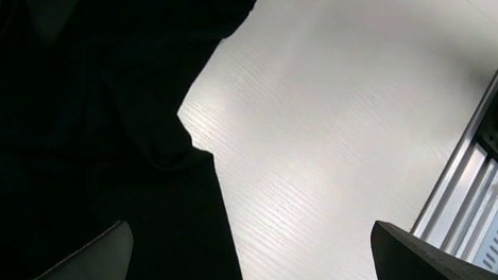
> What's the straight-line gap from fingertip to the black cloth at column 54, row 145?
Around 23.8 centimetres
